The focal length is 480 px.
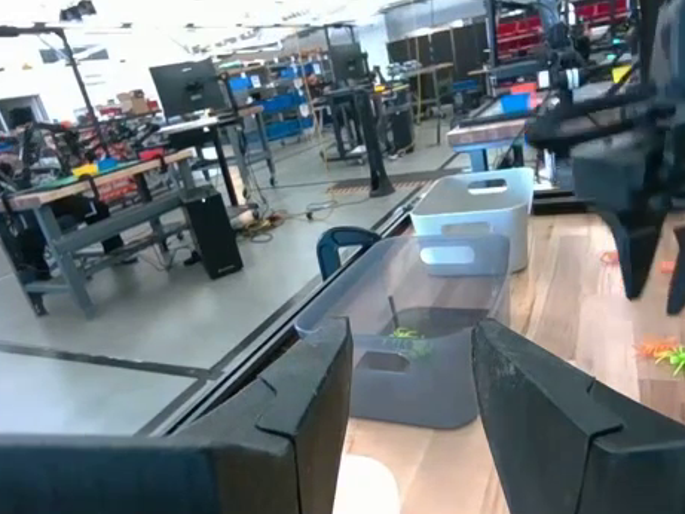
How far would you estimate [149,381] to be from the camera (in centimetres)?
231.4

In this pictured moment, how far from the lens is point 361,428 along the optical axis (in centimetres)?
36.5

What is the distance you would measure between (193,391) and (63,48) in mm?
2925

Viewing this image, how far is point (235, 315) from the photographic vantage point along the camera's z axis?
2801mm

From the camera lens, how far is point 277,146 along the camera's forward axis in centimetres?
573.8

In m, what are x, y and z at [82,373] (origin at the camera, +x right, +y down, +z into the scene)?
(-1.330, 0.600, 2.539)

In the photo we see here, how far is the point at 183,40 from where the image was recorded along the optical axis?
4.751m

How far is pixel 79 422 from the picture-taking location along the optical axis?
210.4 cm

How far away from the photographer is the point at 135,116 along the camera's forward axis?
369.4 cm

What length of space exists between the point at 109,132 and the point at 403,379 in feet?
12.475

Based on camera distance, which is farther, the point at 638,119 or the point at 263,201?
the point at 263,201

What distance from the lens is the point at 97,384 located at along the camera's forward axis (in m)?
2.401

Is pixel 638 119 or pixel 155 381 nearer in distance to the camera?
pixel 638 119

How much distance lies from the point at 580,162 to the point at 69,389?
2681 mm

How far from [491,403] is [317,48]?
17.995ft

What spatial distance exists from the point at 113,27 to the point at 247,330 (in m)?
3.499

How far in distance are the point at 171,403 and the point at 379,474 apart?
1.977 metres

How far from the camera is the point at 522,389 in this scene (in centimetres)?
7.7

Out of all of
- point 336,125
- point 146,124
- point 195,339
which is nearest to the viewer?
point 195,339

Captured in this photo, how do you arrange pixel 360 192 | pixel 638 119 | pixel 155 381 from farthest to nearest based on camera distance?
1. pixel 360 192
2. pixel 155 381
3. pixel 638 119

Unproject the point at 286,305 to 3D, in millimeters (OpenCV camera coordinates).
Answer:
(-318, 277, 2779)

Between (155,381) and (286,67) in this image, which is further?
(286,67)

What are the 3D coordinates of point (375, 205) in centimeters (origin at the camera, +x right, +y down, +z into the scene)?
(29.5, -45.1, 425.3)
